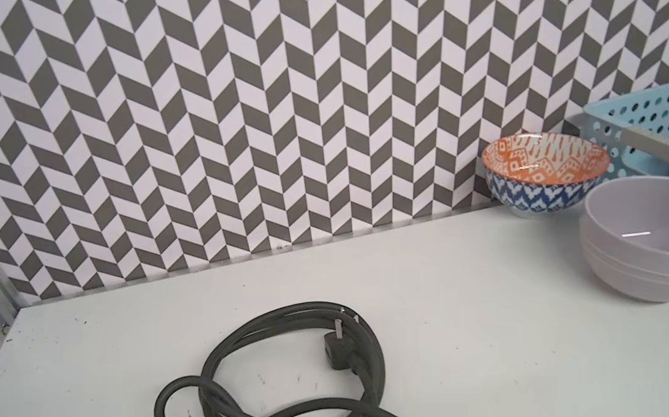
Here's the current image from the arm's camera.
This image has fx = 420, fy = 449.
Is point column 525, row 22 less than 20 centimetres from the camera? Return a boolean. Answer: False
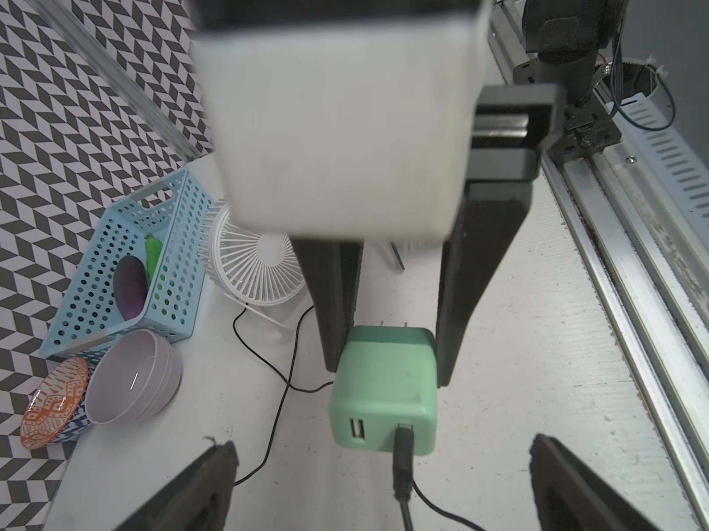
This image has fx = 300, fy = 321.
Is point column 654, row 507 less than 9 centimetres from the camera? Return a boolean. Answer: False
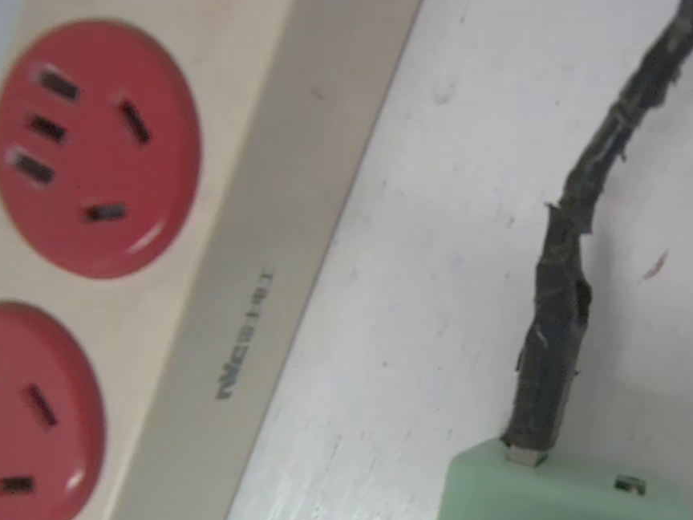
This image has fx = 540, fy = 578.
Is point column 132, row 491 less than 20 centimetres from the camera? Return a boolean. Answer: True
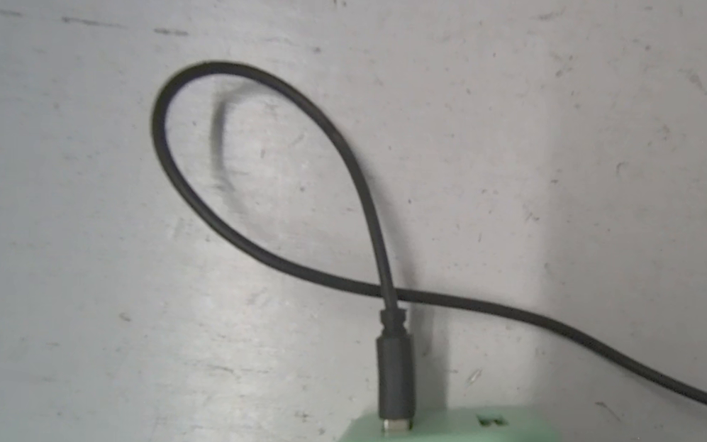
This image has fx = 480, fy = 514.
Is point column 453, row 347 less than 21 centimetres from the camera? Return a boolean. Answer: True
